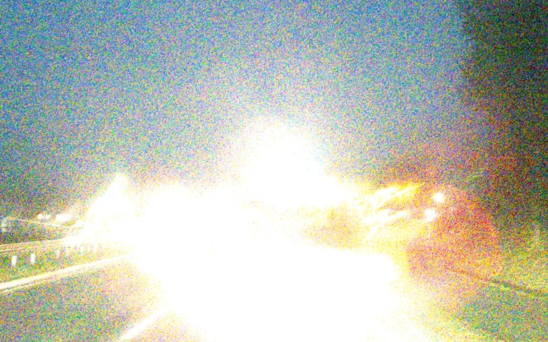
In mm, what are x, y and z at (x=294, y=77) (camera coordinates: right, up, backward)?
(156, 695, -7359)

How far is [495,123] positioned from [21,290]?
25943 mm

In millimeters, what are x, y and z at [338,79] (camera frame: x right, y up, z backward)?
(524, 708, -7662)

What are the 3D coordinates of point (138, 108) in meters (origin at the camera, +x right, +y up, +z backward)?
(-1.05, 0.46, -7.31)

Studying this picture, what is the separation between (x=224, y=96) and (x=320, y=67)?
951 mm

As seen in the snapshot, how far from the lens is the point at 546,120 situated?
29956 mm

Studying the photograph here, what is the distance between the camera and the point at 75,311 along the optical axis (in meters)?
15.8

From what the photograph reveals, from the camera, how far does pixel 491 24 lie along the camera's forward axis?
93.7 feet

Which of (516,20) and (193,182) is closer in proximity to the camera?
(193,182)

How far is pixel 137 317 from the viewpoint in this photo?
47.6 feet

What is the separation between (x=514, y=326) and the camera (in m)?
13.1

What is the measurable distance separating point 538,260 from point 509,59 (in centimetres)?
640

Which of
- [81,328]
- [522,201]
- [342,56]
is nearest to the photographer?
[342,56]

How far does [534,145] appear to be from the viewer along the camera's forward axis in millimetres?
29266

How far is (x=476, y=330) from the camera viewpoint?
12.2 meters

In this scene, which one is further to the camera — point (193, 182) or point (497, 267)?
point (497, 267)

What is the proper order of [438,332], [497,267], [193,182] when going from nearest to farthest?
[193,182] < [438,332] < [497,267]

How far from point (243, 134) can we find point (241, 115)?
396mm

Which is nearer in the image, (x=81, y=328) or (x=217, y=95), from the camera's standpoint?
(x=217, y=95)

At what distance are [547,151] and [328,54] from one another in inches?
887

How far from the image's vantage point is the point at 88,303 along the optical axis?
56.9 feet

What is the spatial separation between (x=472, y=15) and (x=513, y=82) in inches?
146

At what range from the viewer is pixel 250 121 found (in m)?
8.09
